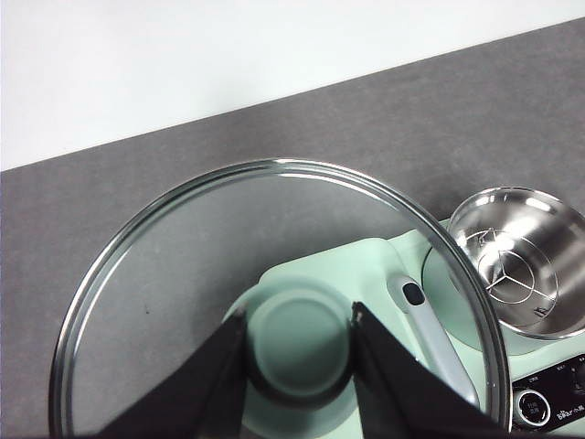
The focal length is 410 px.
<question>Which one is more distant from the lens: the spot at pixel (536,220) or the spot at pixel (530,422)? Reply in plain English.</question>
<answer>Looks like the spot at pixel (536,220).</answer>
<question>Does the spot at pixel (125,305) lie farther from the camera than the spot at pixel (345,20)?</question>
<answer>no</answer>
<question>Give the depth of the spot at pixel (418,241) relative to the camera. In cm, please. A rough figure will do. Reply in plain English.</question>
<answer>I'd estimate 46 centimeters.</answer>
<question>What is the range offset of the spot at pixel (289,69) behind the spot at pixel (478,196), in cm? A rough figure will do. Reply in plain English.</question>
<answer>Roughly 22 centimeters farther from the camera.</answer>
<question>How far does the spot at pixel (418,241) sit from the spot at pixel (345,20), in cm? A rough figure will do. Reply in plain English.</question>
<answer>Roughly 35 centimeters in a straight line.</answer>
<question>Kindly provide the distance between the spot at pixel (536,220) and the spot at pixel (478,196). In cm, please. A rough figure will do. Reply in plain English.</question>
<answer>Best guess: 8 centimeters.</answer>
